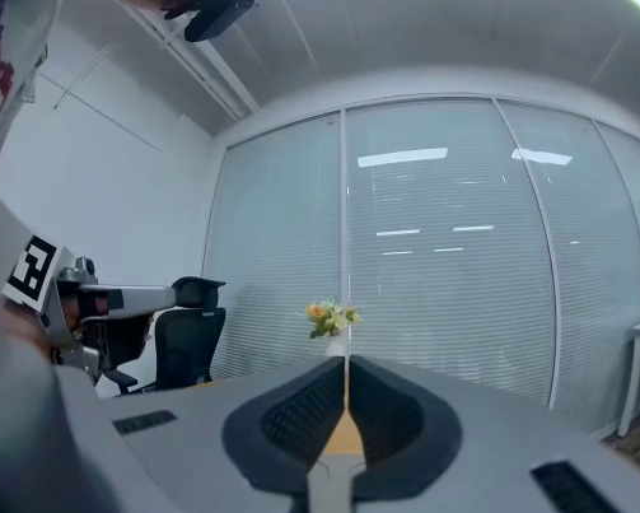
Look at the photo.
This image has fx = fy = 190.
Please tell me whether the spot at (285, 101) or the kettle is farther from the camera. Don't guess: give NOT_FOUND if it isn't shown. NOT_FOUND
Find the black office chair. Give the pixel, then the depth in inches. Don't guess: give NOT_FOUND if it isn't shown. (191, 320), 31.6 inches
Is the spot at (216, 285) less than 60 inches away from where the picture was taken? Yep.
